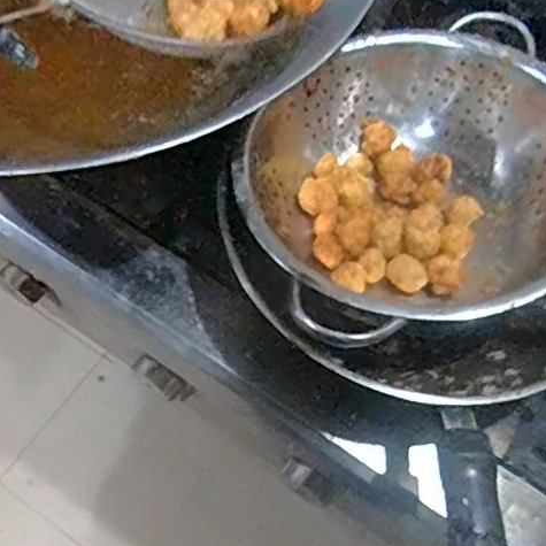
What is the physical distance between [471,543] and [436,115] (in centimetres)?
36.6

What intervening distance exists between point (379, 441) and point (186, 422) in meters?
0.766

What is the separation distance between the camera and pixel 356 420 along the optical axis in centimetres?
51.2

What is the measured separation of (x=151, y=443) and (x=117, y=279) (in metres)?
0.738

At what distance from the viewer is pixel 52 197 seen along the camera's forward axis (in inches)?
22.57

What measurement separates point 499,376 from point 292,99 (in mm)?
273

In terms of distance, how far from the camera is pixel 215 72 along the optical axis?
24.00 inches

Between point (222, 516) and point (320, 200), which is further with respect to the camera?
point (222, 516)

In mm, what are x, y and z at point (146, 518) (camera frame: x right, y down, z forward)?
(-229, 446, 1180)

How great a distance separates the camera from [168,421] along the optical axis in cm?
122.1

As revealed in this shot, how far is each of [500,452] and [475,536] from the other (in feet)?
0.532

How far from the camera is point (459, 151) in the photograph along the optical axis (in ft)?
1.950

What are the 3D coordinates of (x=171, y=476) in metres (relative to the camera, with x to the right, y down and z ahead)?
(-0.186, 0.373, 1.198)

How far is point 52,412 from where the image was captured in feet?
4.214

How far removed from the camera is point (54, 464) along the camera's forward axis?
1230 millimetres

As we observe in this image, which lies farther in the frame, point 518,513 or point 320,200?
point 320,200

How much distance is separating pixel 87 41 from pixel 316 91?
0.212 m

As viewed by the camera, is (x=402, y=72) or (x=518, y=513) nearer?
(x=518, y=513)

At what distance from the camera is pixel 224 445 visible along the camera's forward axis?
120.9 centimetres

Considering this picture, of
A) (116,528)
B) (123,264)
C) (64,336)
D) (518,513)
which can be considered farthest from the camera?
(64,336)

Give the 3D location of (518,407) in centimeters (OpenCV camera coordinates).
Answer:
(19.8, 10.8, 53.2)

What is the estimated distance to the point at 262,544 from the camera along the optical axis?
3.826 ft

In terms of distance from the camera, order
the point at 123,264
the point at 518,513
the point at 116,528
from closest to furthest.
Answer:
the point at 518,513 → the point at 123,264 → the point at 116,528
